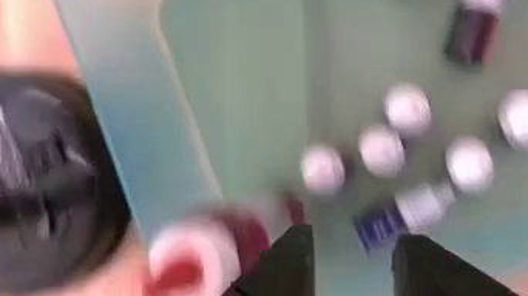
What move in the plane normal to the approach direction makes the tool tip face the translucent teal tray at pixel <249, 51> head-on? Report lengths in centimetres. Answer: Left by 4.3 cm, up by 2.2 cm
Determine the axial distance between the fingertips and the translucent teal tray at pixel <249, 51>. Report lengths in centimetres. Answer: 15.9 cm
